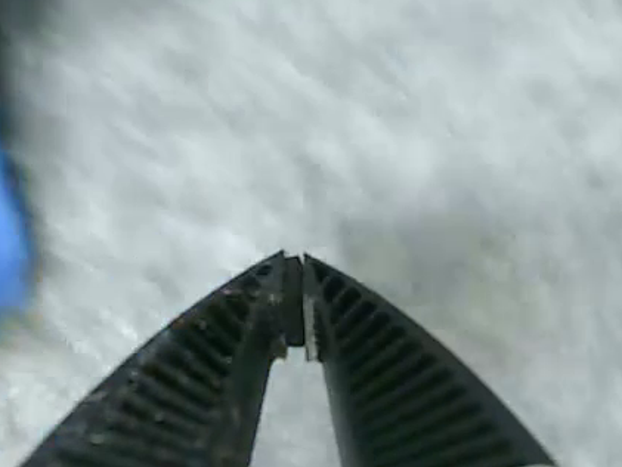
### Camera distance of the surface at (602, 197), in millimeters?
127 millimeters.

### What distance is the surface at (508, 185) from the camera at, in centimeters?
12.7 centimeters.

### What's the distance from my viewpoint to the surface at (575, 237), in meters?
0.131 meters.

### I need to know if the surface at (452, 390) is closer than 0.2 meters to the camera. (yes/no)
Yes.

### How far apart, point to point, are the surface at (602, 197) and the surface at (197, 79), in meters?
0.079 meters.

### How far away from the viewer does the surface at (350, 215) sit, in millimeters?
132 millimeters.

